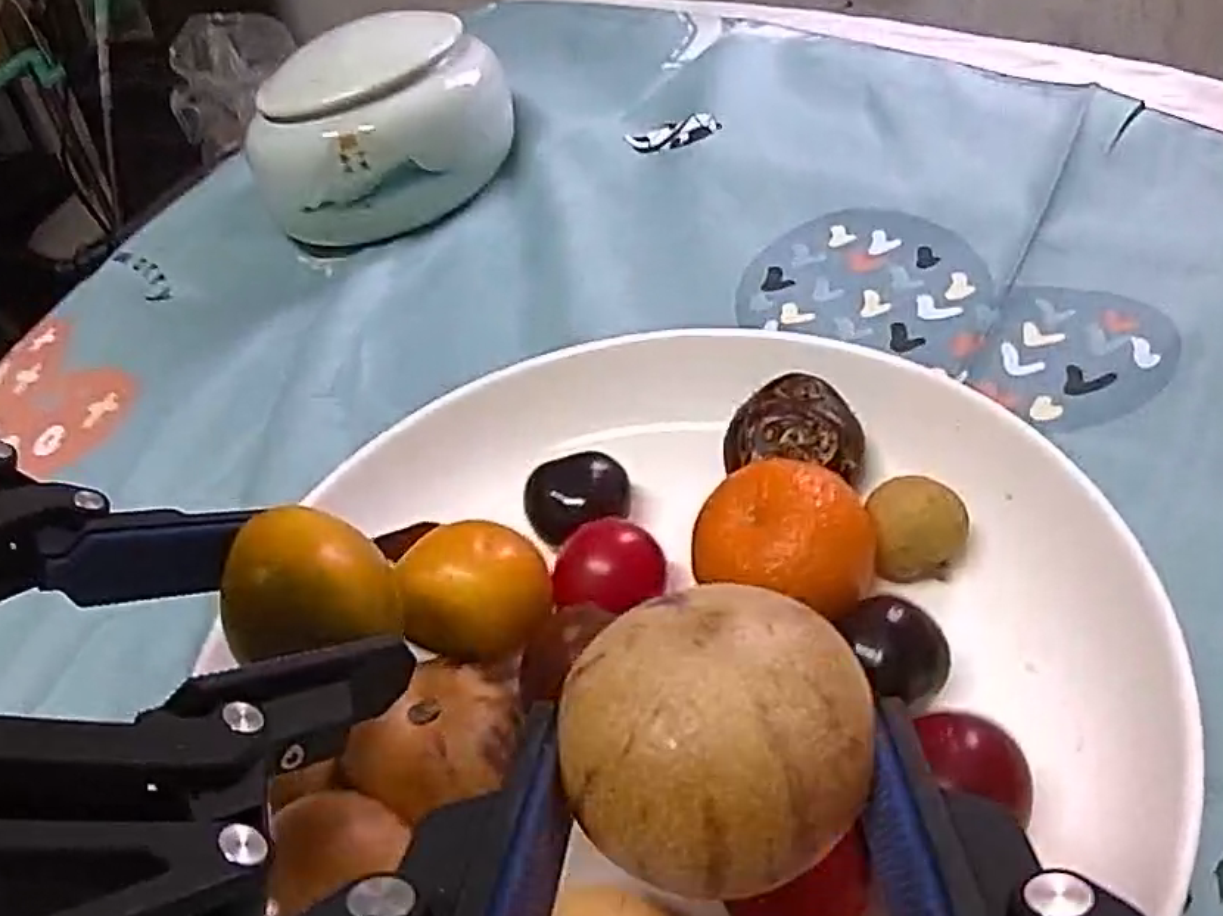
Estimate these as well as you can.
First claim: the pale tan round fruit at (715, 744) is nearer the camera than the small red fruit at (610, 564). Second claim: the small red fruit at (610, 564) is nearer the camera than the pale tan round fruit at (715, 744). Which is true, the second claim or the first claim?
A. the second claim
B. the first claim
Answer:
B.
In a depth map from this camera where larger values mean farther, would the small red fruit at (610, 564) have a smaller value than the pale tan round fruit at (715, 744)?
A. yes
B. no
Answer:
B.
